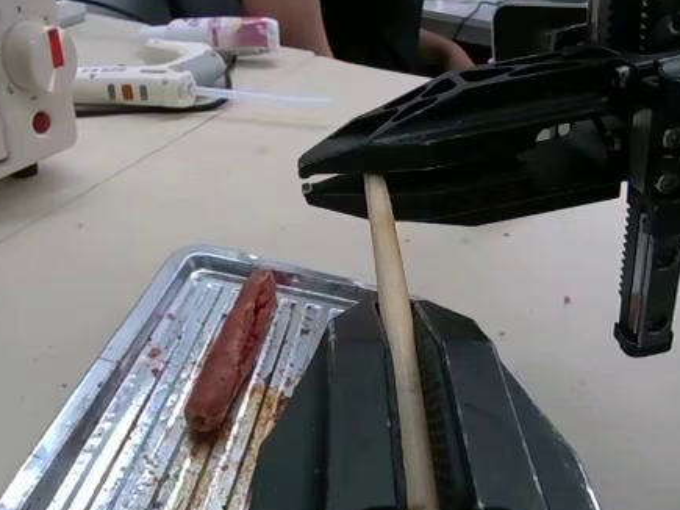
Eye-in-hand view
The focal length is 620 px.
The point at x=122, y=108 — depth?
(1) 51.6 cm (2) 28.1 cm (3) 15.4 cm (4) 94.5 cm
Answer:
1
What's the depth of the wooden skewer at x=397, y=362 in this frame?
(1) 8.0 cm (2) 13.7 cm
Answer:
1
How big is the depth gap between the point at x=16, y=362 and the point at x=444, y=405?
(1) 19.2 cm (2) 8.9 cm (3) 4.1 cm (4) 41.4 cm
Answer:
1
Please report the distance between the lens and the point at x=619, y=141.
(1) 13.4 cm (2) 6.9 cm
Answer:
1
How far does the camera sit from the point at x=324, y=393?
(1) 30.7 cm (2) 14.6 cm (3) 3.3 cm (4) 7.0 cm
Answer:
4
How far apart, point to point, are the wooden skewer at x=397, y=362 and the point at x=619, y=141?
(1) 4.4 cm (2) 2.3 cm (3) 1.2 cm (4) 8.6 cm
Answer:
4
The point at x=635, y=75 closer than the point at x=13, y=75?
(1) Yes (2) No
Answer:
1
